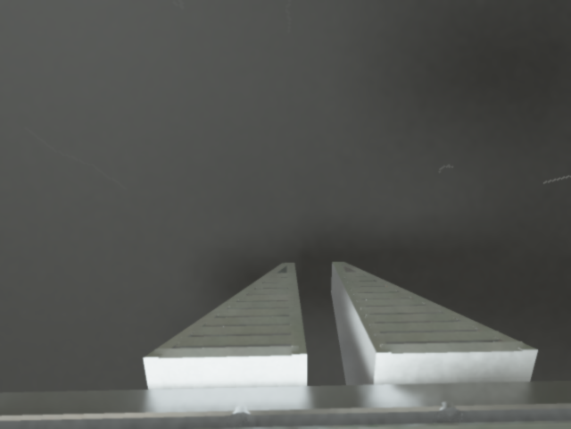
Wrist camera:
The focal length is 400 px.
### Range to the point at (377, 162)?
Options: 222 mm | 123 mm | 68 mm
123 mm

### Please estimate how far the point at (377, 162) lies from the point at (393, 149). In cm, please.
0.6 cm

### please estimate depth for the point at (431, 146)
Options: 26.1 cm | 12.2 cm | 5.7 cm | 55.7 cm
12.2 cm

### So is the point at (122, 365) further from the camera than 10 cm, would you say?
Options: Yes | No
Yes

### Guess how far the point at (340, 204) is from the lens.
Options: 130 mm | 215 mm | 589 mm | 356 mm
130 mm

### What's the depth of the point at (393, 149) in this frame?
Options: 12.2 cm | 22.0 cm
12.2 cm

